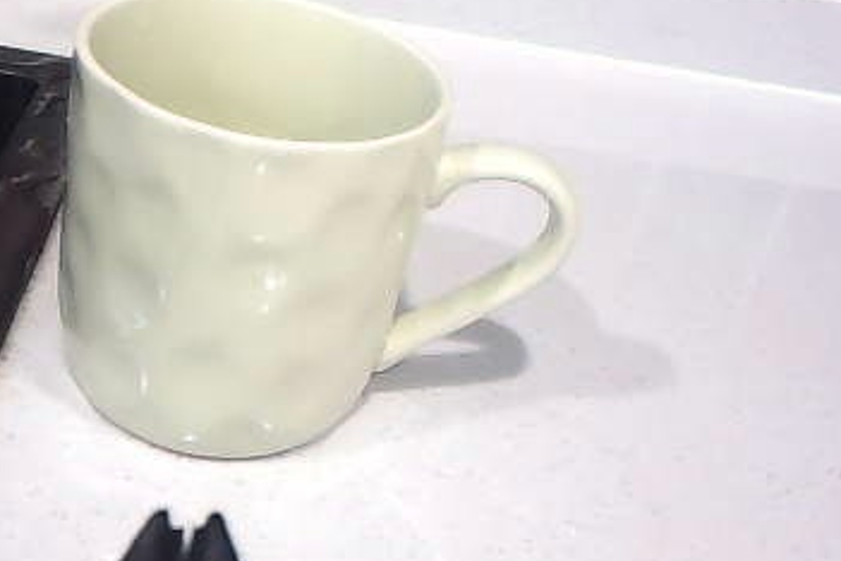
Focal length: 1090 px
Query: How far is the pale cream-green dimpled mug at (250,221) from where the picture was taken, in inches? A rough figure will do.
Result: Roughly 9 inches.
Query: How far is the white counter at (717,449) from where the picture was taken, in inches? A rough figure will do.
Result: Roughly 12 inches.
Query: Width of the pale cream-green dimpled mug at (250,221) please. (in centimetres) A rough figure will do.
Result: Maybe 12 centimetres.
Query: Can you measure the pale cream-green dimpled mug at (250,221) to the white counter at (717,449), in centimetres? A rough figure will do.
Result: About 16 centimetres apart.
